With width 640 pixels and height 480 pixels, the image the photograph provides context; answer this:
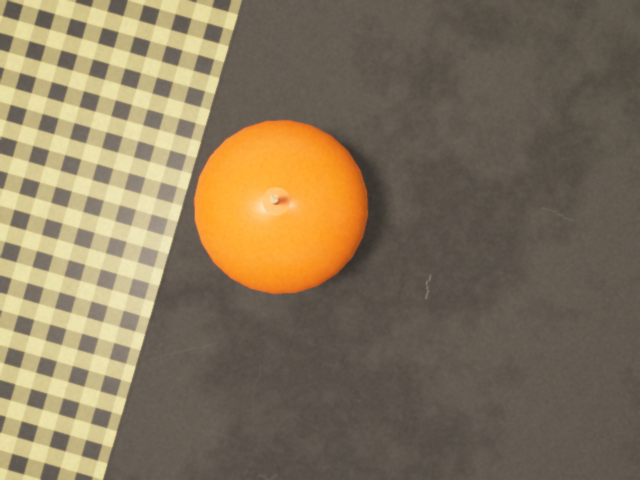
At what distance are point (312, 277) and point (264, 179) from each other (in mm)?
38

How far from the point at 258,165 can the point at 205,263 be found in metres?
0.070

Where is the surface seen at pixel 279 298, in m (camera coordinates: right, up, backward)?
(-0.017, -0.024, -0.257)

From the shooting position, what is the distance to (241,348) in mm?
257

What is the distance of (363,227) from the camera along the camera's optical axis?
0.730 ft

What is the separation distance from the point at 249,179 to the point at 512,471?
0.162 meters

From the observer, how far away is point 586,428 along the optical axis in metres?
0.257

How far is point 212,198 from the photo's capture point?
20.7 cm

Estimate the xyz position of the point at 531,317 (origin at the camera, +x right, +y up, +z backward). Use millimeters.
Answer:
(86, -32, -257)

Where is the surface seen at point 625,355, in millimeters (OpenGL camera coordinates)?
(125, -47, -257)

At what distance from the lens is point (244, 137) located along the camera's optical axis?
0.693 feet

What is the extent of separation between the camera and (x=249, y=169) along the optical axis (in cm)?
20.3

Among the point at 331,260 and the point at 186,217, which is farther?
the point at 186,217

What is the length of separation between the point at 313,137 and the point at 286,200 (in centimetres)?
2.6

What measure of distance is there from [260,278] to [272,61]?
9.9 cm

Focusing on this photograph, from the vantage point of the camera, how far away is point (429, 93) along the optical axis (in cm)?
25.9

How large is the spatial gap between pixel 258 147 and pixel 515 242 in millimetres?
117

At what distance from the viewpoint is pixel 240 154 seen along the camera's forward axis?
0.676 feet

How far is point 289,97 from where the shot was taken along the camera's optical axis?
25.9 cm
